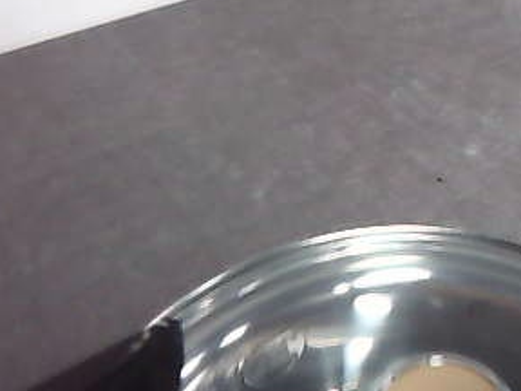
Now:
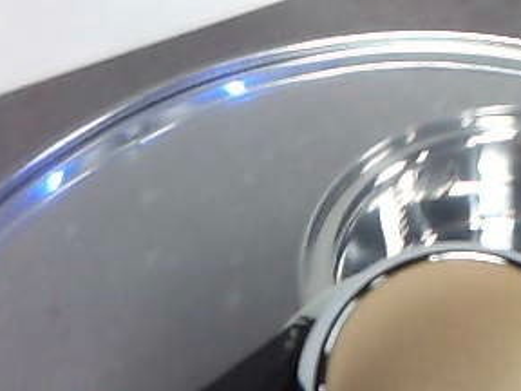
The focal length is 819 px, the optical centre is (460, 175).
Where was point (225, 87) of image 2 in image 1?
out of view
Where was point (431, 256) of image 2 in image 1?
moved
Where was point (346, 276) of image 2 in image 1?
out of view
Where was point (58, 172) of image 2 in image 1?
out of view
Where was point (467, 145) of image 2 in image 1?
out of view
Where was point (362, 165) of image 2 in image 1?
out of view
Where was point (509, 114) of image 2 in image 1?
out of view
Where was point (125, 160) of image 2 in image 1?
out of view
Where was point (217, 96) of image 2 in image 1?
out of view
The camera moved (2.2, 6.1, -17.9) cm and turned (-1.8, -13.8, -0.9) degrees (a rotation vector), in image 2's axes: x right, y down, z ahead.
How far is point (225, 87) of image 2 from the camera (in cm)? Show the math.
Match in image 1: out of view, so can't triangulate
Depth ≈ 19.1 cm
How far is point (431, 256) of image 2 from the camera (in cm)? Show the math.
Match in image 1: it moved, so can't triangulate
Depth ≈ 11.4 cm
